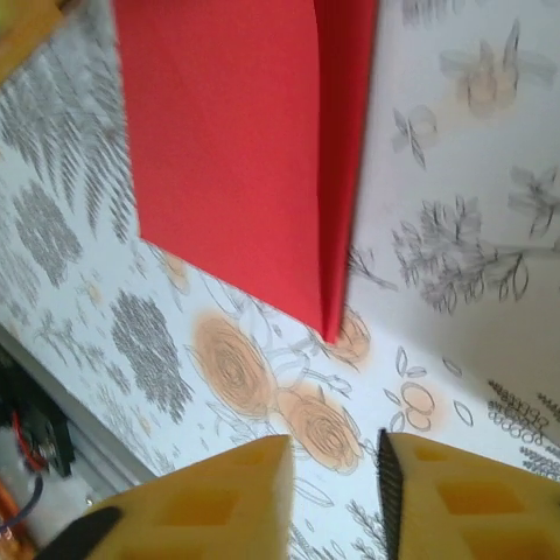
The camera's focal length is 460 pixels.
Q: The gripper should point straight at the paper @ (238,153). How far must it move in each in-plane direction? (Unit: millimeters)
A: 26 to the left / 51 up
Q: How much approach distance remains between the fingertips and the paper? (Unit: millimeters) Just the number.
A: 54
